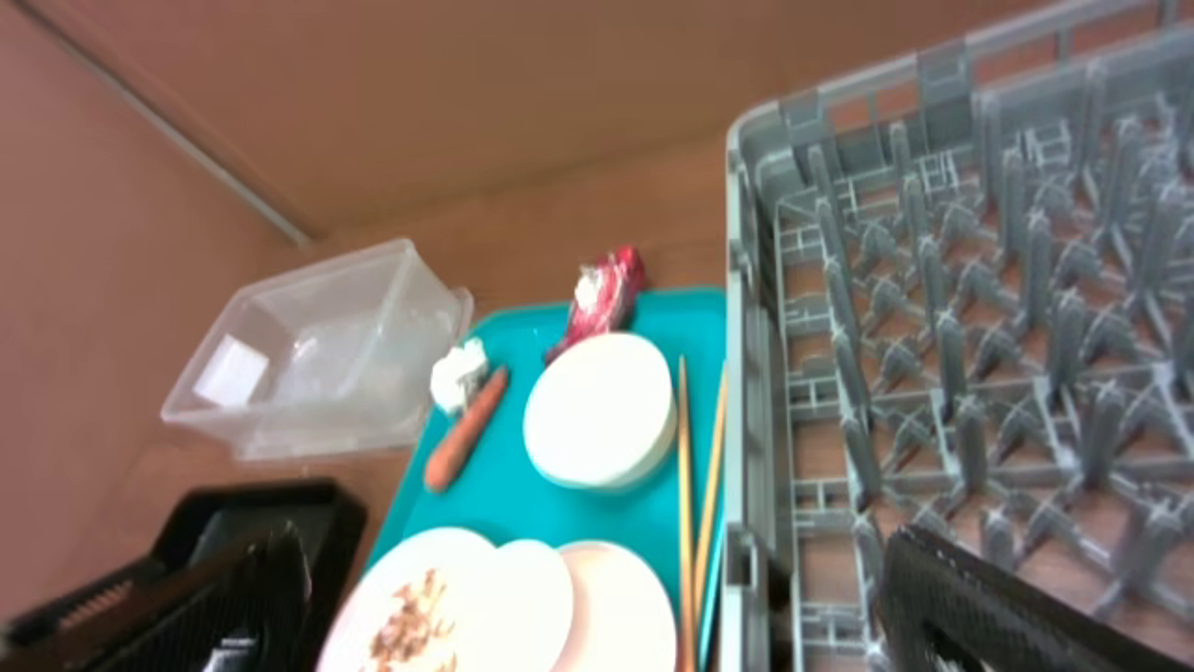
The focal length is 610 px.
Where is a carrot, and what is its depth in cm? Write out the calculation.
Pixel: (444, 463)
Endpoints: (429, 487), (507, 371)
Span in pixels = √((507 − 429)² + (487 − 371)²) = 140 px
Physical span ≈ 12.2 cm
Distance = focal length × physical span / span in pixels = 610 × 12.2 / 140 = 53.2 cm
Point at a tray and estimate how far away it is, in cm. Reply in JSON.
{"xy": [504, 503], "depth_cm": 48.8}
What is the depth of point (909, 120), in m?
0.443
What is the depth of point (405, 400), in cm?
57.4
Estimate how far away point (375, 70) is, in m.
0.689
